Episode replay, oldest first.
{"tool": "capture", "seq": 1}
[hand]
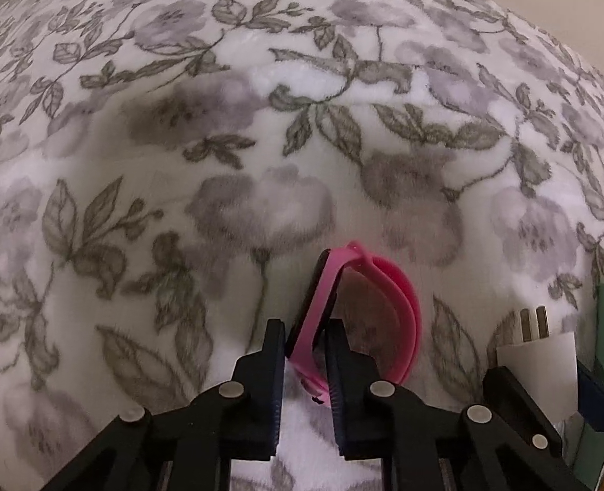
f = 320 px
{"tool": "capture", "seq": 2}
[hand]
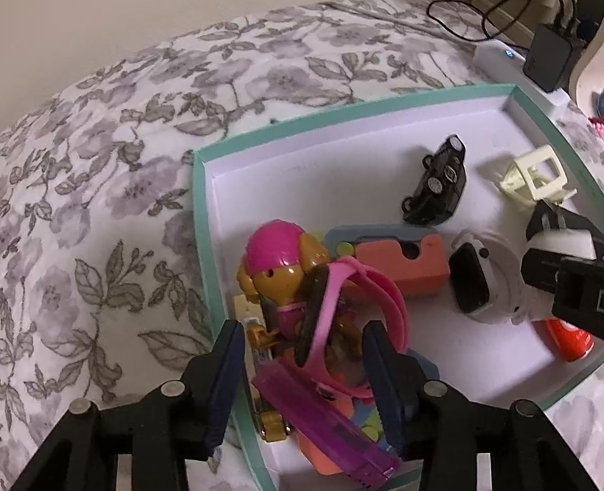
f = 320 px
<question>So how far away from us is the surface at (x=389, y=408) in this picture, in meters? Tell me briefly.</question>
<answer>The surface at (x=389, y=408) sits about 0.077 m away.</answer>
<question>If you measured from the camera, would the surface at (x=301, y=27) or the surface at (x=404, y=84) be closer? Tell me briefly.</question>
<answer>Going with the surface at (x=404, y=84).</answer>
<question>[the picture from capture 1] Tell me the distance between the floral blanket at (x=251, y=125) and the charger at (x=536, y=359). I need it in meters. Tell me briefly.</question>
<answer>Estimated: 0.177 m.</answer>
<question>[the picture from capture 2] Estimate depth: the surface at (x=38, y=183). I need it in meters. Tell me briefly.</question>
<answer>About 0.274 m.</answer>
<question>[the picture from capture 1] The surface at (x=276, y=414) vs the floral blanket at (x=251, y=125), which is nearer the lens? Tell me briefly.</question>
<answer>Closer: the surface at (x=276, y=414)</answer>
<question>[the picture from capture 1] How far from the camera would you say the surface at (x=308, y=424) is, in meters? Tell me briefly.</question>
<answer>The surface at (x=308, y=424) sits about 0.118 m away.</answer>
